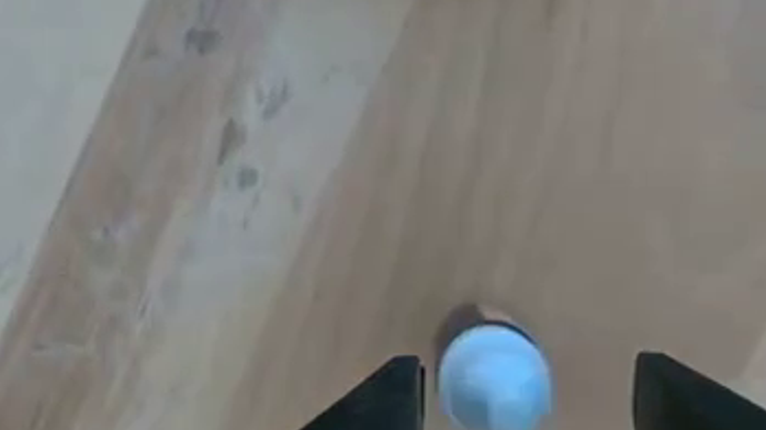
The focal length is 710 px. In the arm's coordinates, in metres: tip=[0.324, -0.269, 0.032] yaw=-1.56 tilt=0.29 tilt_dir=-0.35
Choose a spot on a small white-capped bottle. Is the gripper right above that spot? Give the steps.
Small white-capped bottle: at (497, 382)
Going straight down, the gripper lands at: (517, 370)
Gap right in the picture ≈ -0.003 m
Gap up in the picture ≈ -0.002 m
Picture right, in the arm's axes = (cos(yaw), sin(yaw)) = (cos(-1.56), sin(-1.56)) = (0.011, -1.000)
Picture up, in the arm's axes = (-sin(yaw), cos(yaw)) = (1.000, 0.011)
Move = gap right * picture right + gap up * picture up = -0.003 * (0.011, -1.000) + (-0.002) * (1.000, 0.011) = (-0.002, 0.003) m
New position = tip + move = (0.324, -0.269) + (-0.002, 0.003) = (0.322, -0.266) m
Length of the move = sqrt((-0.002)^2 + 0.003^2) = 0.004 m
Lined up (within 0.02 m)? 0.004 < 0.02, so yes
